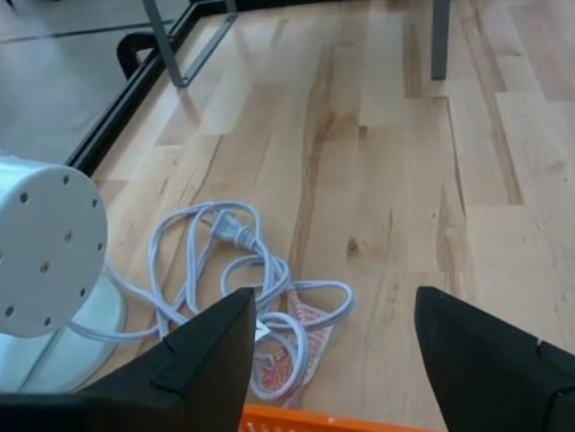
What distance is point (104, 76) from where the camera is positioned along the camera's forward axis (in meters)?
2.73

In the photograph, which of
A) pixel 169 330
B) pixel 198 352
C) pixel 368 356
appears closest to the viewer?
pixel 198 352

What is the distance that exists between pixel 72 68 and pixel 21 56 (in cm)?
61.9

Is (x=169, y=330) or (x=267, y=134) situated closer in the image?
(x=169, y=330)

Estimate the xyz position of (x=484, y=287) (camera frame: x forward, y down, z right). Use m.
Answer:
(0.278, 0.047, 0.130)

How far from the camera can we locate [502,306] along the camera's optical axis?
26.7 centimetres

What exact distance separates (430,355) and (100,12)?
416.5cm

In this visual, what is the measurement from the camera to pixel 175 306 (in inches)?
12.19

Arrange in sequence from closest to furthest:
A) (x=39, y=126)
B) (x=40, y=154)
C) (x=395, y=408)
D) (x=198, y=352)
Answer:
(x=198, y=352) < (x=395, y=408) < (x=40, y=154) < (x=39, y=126)

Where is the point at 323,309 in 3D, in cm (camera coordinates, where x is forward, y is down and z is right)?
(28.9, 6.3, 2.4)

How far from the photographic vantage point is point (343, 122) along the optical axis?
1.427ft

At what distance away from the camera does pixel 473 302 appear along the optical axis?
0.27 m

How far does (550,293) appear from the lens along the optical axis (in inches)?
10.52

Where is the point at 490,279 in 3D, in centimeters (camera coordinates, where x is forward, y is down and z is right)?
(28.2, 4.3, 13.6)

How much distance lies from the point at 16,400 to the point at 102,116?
51.8cm

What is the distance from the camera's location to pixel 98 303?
31.8 cm

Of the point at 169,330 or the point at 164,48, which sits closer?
the point at 169,330

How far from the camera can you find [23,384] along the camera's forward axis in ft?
0.92

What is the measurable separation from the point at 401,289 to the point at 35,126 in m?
2.67

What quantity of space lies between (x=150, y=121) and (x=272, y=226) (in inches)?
9.53

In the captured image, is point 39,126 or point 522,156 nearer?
point 522,156

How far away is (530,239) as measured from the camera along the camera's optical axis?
0.30 meters

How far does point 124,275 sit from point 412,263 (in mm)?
224
